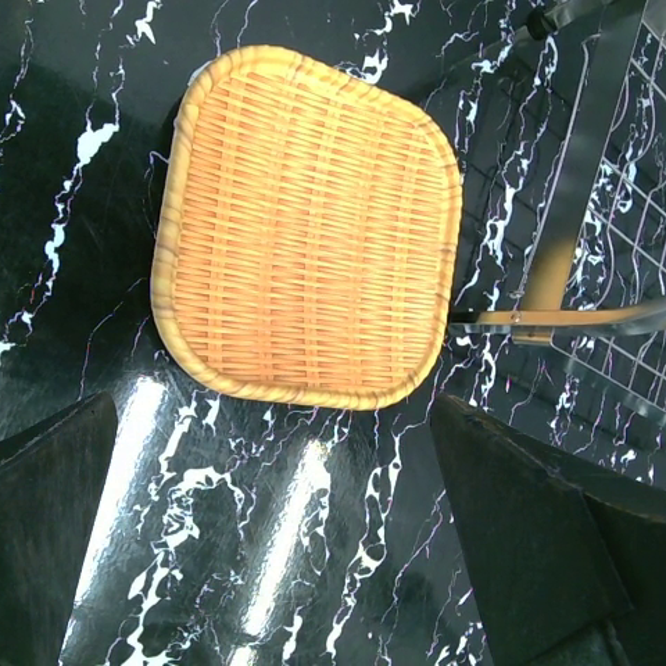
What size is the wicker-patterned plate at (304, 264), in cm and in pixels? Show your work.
True size: about 19.7 cm
Edge pixels: (284, 401), (331, 69)
Size in pixels = sqrt((331 - 284)^2 + (401 - 69)^2) = 335 px
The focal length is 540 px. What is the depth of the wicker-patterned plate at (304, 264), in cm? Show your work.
Distance from the camera = focal length * true size / size in pixels = 540 * 19.7 / 335 = 31.8 cm
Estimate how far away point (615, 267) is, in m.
0.486
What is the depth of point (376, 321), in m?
0.353
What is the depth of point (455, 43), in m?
0.391
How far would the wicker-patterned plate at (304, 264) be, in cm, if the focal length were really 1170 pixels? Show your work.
Distance from the camera = focal length * true size / size in pixels = 1170 * 19.7 / 335 = 68.8 cm
